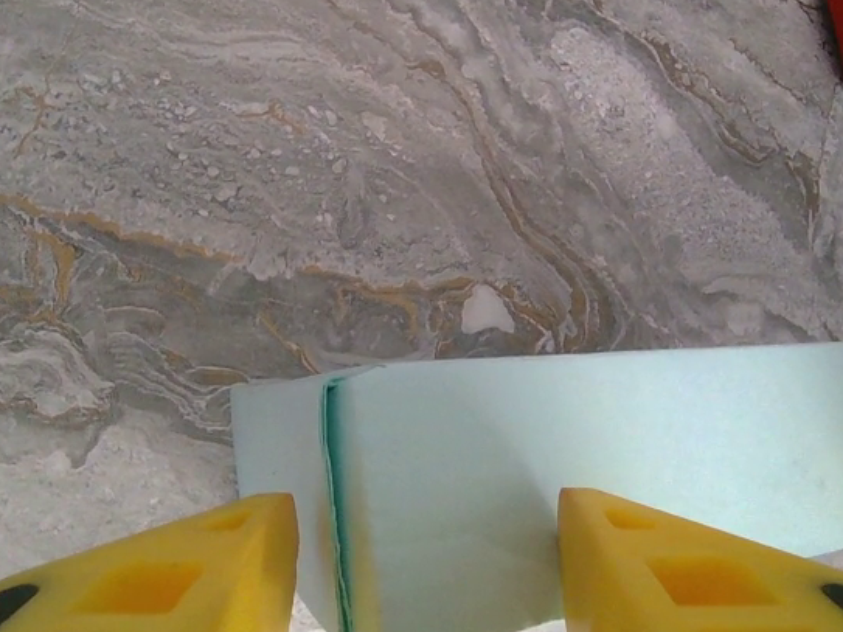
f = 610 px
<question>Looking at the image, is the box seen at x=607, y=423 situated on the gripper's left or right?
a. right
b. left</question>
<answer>a</answer>
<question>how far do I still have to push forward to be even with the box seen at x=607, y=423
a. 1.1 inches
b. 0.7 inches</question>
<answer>b</answer>
